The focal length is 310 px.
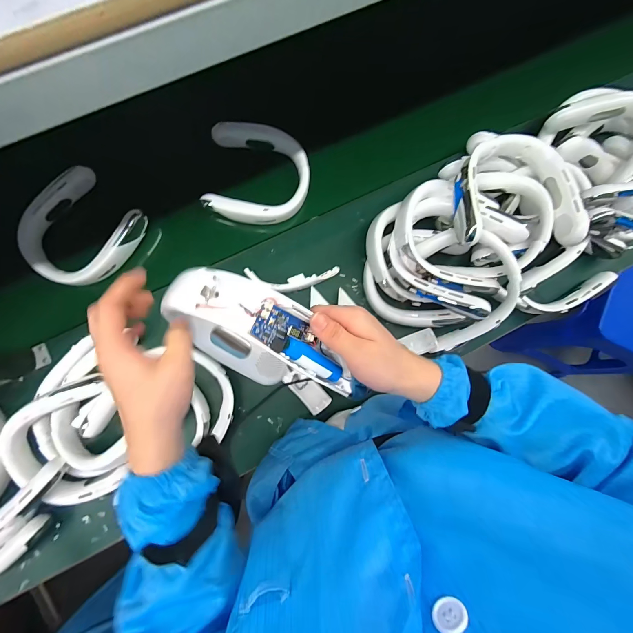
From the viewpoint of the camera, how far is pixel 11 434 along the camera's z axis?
1.653 ft

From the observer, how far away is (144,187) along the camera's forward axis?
0.72m

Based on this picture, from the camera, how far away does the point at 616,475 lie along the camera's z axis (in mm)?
252

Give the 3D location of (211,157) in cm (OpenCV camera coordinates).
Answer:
(-26.8, -40.5, 79.3)

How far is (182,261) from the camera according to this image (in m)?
0.77

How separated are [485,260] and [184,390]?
556 mm

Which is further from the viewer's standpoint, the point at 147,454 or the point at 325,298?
the point at 325,298

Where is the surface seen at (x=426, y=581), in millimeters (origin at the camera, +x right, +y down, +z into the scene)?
(71, 171, 201)

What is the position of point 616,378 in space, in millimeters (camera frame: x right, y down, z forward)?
(1376, 286, 1433)

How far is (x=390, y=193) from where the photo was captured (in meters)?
0.68

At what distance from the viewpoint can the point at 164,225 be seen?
2.278 ft

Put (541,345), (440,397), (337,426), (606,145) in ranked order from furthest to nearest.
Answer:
(541,345) → (606,145) → (337,426) → (440,397)

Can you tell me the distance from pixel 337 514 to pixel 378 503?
35 mm

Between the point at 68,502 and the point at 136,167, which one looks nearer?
the point at 68,502

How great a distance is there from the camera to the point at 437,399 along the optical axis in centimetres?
27.9

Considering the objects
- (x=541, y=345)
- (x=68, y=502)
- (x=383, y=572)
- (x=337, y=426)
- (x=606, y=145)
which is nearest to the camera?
(x=383, y=572)

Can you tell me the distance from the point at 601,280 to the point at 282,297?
699 millimetres

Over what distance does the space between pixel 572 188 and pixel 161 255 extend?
0.82 metres

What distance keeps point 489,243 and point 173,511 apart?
58.2 centimetres

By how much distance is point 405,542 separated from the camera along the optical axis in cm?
21.8

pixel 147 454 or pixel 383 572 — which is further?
pixel 147 454

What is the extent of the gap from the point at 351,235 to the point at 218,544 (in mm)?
556

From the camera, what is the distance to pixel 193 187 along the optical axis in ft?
2.58
